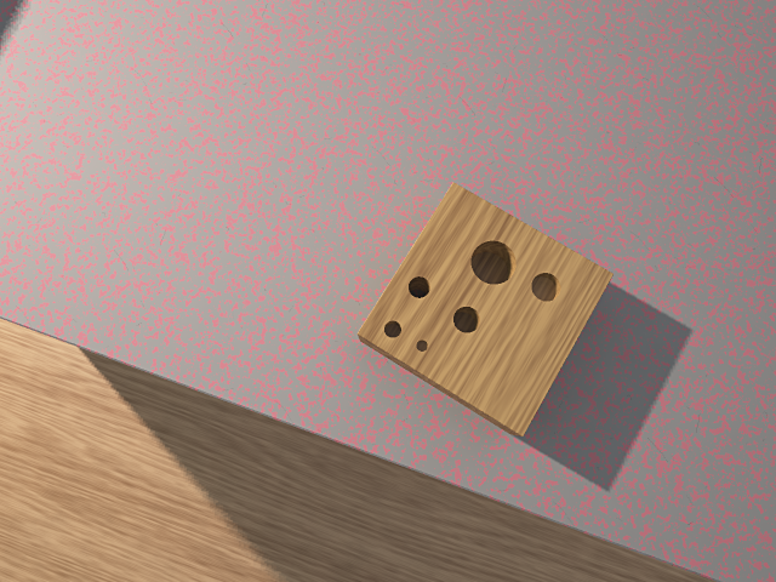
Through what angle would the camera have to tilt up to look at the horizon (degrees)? 78
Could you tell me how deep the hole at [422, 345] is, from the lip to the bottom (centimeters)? 0.7
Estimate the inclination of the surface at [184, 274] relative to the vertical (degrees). 90
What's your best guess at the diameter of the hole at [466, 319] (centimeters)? 2.6
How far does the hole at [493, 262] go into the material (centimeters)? 4.2
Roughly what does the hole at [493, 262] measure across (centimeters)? 4.5
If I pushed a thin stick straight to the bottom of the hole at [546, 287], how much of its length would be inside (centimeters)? 1.6
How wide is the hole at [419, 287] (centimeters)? 2.1
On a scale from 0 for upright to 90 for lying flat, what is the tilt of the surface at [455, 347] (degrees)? 90
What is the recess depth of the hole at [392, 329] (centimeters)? 1.9
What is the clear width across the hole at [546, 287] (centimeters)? 2.9
